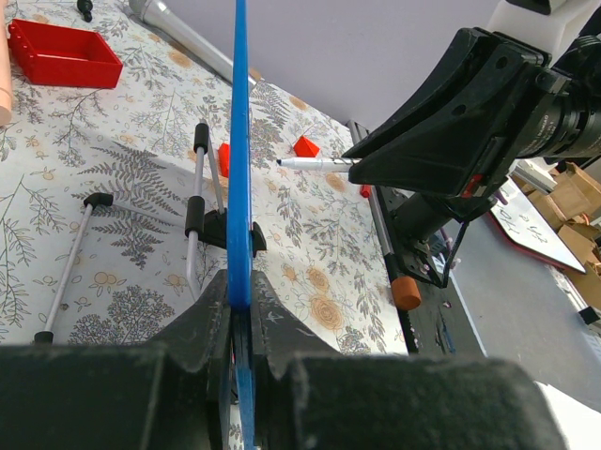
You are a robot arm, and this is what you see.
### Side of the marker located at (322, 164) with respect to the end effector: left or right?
right

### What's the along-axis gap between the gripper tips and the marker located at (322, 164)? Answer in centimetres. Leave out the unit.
12.9

